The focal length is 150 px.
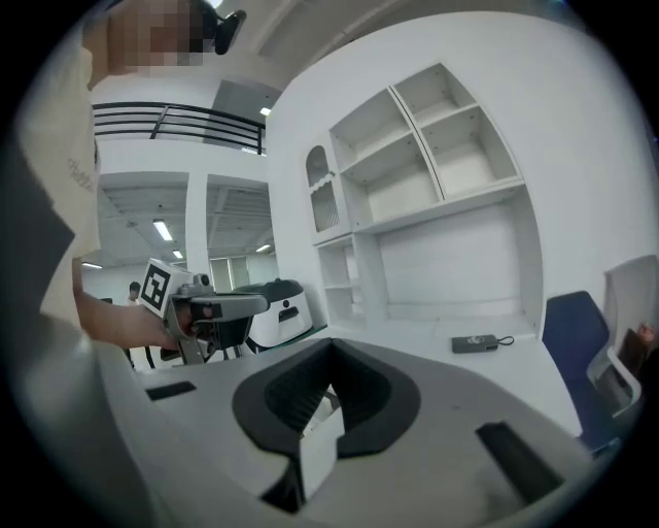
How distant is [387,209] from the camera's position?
33.02 inches

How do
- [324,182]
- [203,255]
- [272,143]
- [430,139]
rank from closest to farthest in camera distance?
1. [430,139]
2. [324,182]
3. [203,255]
4. [272,143]

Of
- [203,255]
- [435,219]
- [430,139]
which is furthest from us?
[203,255]

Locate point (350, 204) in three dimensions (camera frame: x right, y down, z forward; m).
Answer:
(0.097, -0.283, 0.755)

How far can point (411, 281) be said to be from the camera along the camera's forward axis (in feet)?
2.598

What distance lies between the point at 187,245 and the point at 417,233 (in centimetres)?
190.9

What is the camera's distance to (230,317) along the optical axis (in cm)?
17.3

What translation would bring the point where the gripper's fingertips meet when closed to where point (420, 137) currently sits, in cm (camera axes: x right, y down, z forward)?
(35.0, -52.5, 34.6)

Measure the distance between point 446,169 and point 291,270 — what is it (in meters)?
1.522

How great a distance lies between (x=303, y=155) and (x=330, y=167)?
0.306 meters

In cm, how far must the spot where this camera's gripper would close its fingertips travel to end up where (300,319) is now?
110.0

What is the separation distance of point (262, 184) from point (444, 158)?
2.064 meters

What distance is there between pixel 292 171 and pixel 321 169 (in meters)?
0.818

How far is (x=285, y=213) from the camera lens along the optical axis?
1600 millimetres

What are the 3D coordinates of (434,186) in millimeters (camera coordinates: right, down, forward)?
(511, -371, 646)

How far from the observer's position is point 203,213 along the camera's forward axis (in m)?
1.318

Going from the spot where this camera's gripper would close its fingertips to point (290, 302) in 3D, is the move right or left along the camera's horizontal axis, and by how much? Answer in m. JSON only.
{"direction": "left", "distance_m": 0.286}

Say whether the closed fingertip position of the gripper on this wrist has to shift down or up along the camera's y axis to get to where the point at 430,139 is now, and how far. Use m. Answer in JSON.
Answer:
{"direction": "up", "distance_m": 0.576}

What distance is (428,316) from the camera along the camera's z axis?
71.6cm

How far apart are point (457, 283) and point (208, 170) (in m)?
2.443

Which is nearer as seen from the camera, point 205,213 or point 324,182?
point 324,182

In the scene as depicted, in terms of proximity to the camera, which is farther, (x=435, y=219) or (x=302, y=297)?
(x=302, y=297)

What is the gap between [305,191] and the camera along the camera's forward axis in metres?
0.929

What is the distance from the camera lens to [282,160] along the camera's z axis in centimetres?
158.8

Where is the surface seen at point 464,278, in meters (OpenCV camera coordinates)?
(0.633, 0.087, 0.598)

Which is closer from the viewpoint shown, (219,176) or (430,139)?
(430,139)

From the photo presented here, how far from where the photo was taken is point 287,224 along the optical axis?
5.195 feet
